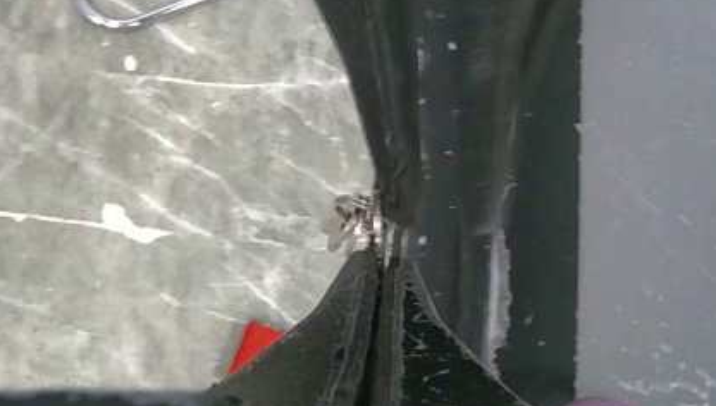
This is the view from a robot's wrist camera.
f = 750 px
Quick one: depth of the spot at pixel column 234, row 116 in mm? A rough figure will do. The spot at pixel column 234, row 116 sits about 398 millimetres away.
Quick one: depth of the spot at pixel column 33, row 73 in mm? A rough figure will do. The spot at pixel column 33, row 73 sits about 375 millimetres away.
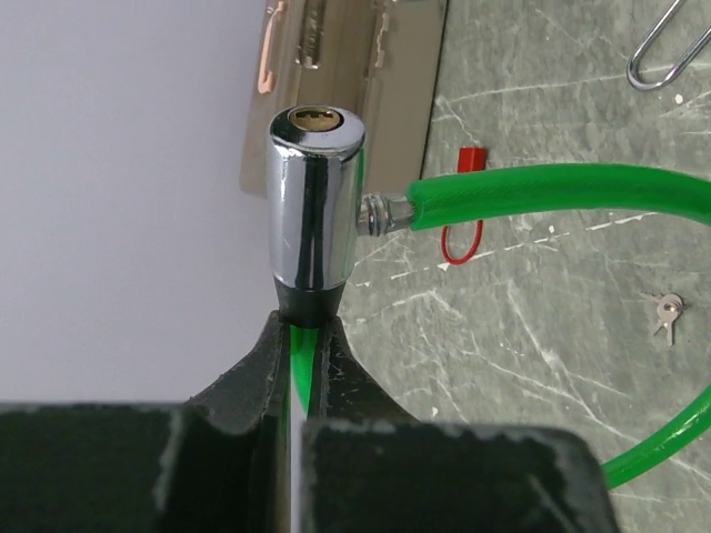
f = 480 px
Quick one: depth of the spot at pixel column 618, row 240 in mm? A rough figure will do. The spot at pixel column 618, row 240 sits about 406 millimetres away.
Quick one: depth of the spot at pixel column 477, row 128 in mm? A rough figure will do. The spot at pixel column 477, row 128 sits about 585 millimetres away.
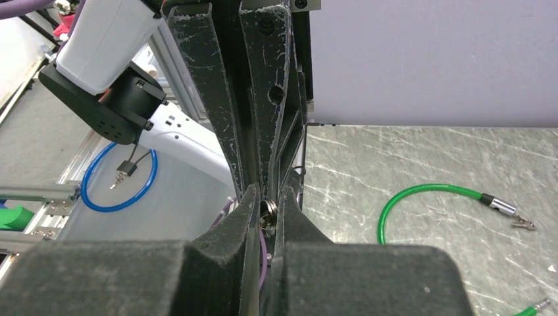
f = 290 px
Quick one: depth of the spot at pixel column 279, row 149 in mm? A rough figure will do. The spot at pixel column 279, row 149 sits about 167 millimetres away.
Quick one: depth of the spot at pixel column 174, row 145 in mm? A rough figure will do. The spot at pixel column 174, row 145 sits about 399 millimetres away.
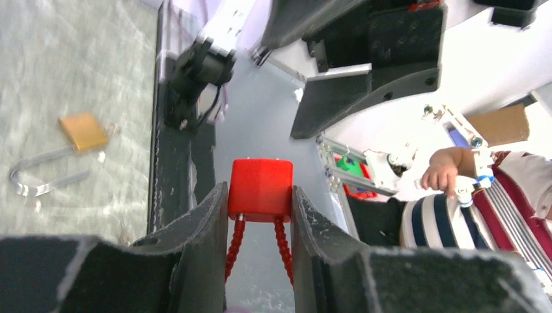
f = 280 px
Quick one: depth of the spot at pixel column 496, row 169 in mm? A rough figure will do. The spot at pixel column 496, row 169 sits about 875 millimetres away.
Quick one: depth of the spot at pixel column 463, row 224 in mm? A rough figure will do. The spot at pixel column 463, row 224 sits about 888 millimetres away.
